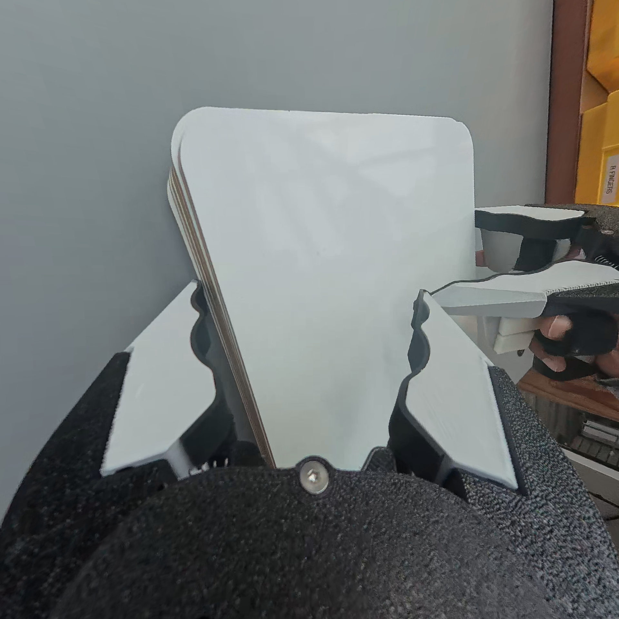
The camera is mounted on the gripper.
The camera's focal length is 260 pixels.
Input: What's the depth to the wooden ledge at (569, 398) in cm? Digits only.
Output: 68
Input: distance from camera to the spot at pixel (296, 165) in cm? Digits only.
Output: 13
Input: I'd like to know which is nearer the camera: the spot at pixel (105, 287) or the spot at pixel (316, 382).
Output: spot at pixel (105, 287)
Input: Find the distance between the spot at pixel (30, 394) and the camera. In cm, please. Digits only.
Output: 11
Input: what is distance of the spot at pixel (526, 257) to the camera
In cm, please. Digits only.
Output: 22
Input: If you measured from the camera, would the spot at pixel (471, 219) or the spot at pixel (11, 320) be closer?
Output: spot at pixel (11, 320)
